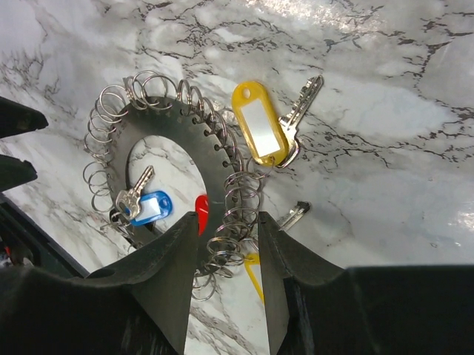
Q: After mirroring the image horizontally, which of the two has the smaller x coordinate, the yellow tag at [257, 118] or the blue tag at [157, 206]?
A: the yellow tag
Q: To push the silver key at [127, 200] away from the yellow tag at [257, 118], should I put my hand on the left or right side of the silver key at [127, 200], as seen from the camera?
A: right
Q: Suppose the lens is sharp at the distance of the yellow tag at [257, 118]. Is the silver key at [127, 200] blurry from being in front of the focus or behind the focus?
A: behind the focus
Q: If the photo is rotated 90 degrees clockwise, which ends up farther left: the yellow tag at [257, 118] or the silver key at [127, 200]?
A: the silver key
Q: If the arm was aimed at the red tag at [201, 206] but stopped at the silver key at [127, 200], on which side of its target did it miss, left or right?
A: left
